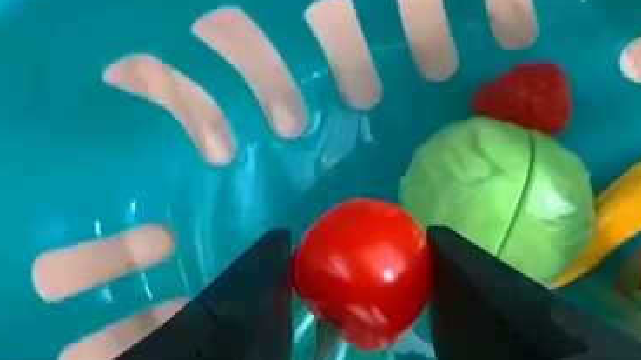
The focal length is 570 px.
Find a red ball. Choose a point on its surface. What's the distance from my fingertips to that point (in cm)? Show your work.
Where the fingertips would meet: pixel (365, 251), depth ≈ 10.9 cm
Red ball: pixel (360, 268), depth ≈ 9.0 cm
Ahead = object depth - fingertip depth = 9.0 - 10.9 = -1.9 cm
Right of the fingertips ≈ -0.3 cm
Down from the fingertips ≈ 0.0 cm
Distance = √(ahead² + right² + down²) = √((-1.9)² + (-0.3)² + 0.0²) = 1.9 cm
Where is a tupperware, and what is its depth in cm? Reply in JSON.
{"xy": [6, 103], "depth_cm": 12.4}
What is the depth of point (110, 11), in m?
0.115
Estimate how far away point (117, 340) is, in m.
0.181
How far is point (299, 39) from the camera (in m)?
0.168
